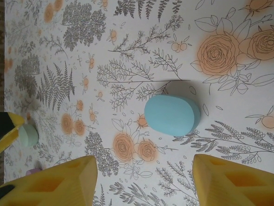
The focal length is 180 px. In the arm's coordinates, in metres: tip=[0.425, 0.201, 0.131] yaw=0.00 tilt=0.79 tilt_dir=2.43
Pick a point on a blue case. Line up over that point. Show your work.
Blue case: pixel (172, 114)
Going straight down, the gripper lands at: (212, 132)
Error right in the image ~ -0.031 m
Error up in the image ~ 0.019 m
Image right, in the arm's axes = (cos(yaw), sin(yaw)) = (cos(0.00), sin(0.00)) = (1.000, 0.000)
Image up, in the arm's axes = (-sin(yaw), cos(yaw)) = (0.000, 1.000)
Move = error right * image right + error up * image up = -0.031 * (1.000, 0.000) + 0.019 * (0.000, 1.000) = (-0.031, 0.019) m
Target = tip + move = (0.425, 0.201) + (-0.031, 0.019) = (0.394, 0.220) m
Length of the move = sqrt((-0.031)**2 + 0.019**2) = 0.036 m
Lined up already (within 0.02 m)? 0.036 >= 0.02, so no
